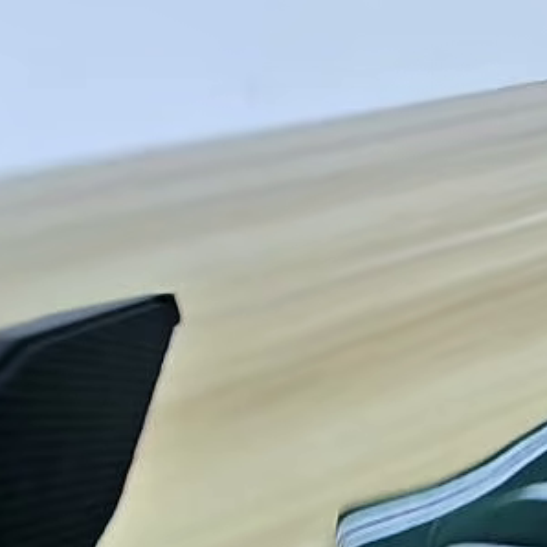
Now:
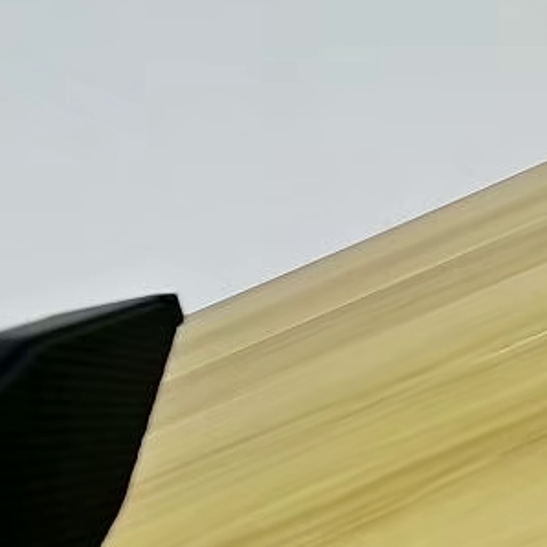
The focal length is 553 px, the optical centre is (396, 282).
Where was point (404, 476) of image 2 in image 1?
hidden
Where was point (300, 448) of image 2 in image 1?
out of view
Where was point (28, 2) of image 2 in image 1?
out of view
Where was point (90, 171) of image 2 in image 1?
out of view
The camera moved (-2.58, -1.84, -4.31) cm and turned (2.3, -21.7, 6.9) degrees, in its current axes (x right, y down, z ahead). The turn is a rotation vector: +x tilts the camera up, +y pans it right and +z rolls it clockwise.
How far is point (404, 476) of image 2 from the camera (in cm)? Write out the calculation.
Same point in image 1: hidden, so can't triangulate
Depth ≈ 32.3 cm
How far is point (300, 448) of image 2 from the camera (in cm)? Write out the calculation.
Same point in image 1: out of view, so can't triangulate
Depth ≈ 38.2 cm
